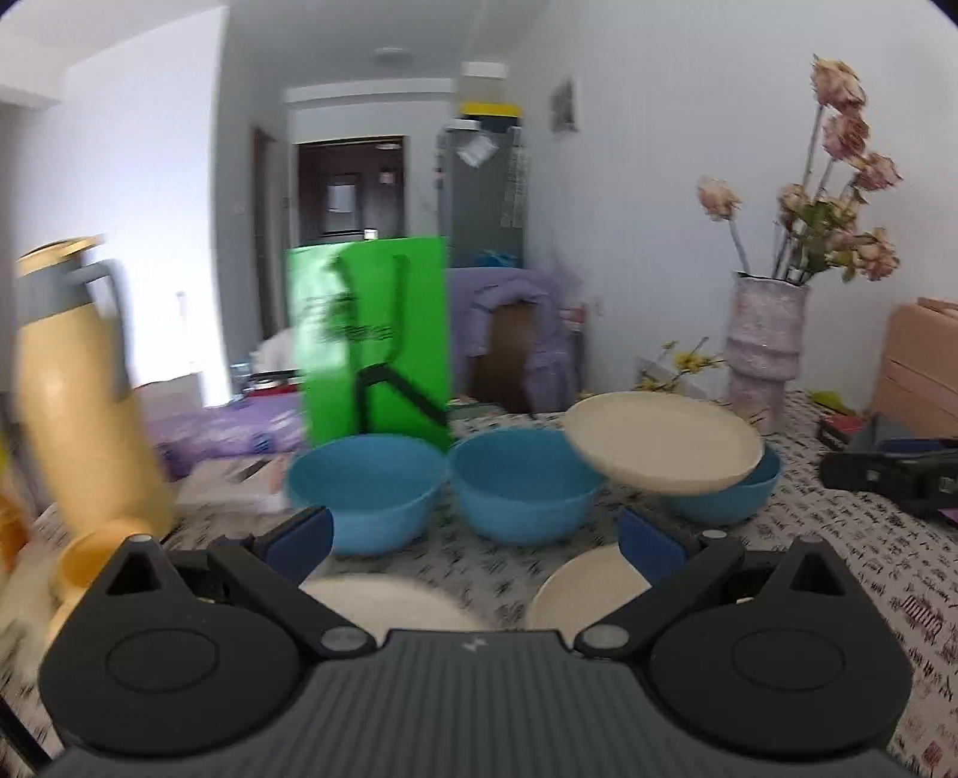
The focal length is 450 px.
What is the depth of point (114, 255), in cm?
197.0
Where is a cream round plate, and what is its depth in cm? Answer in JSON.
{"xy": [663, 444], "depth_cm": 37.9}
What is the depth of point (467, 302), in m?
1.140
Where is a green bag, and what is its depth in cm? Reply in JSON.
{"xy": [370, 312], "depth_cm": 45.8}
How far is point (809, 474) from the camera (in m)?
0.466
